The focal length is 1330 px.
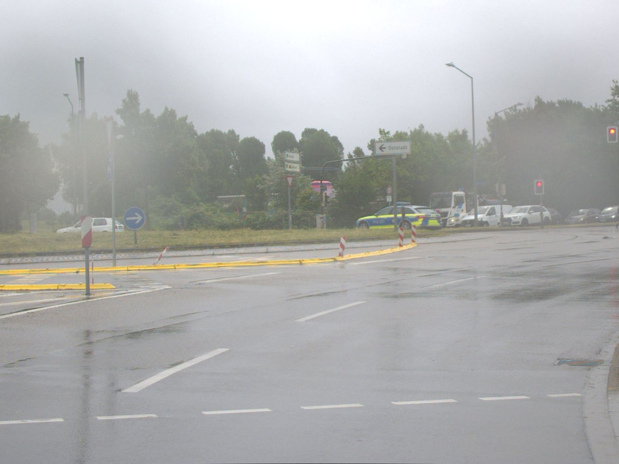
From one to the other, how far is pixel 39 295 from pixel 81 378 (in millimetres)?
1456

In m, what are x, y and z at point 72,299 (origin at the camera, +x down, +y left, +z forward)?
(1.02, 3.58, 20.06)

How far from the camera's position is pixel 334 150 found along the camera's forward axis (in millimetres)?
45938

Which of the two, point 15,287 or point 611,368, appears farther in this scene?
point 15,287

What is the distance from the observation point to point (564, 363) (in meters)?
12.5

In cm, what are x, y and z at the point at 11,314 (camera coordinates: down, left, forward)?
(108, 396, 1760)

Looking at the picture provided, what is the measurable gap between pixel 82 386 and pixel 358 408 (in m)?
12.0

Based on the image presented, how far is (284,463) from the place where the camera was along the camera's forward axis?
777cm

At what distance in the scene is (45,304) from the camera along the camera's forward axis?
62.2ft

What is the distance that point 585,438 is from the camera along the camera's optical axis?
8.54 m

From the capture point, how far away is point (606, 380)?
36.9ft

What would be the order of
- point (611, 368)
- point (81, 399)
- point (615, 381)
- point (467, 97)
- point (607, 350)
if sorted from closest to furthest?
1. point (615, 381)
2. point (611, 368)
3. point (607, 350)
4. point (81, 399)
5. point (467, 97)

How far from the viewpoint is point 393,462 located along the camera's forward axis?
7.96 metres

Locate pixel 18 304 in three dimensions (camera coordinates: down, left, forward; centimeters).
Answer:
(103, 415, 1892)

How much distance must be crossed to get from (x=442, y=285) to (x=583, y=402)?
3545 cm

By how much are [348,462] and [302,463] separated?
27cm

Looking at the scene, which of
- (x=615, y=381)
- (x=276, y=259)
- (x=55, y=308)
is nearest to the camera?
(x=615, y=381)

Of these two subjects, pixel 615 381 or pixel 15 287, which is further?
pixel 15 287

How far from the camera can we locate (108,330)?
20964 millimetres

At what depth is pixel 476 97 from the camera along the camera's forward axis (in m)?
45.0

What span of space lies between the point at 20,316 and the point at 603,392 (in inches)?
356

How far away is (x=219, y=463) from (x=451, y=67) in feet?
127
